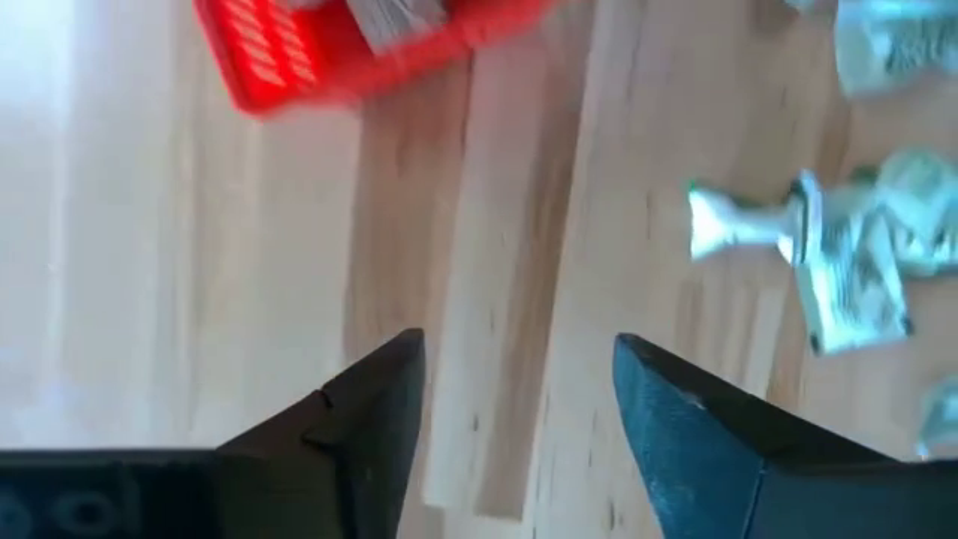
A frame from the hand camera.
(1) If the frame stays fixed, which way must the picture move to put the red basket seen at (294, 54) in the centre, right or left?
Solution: right
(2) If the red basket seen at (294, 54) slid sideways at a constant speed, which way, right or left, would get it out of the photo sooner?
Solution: left
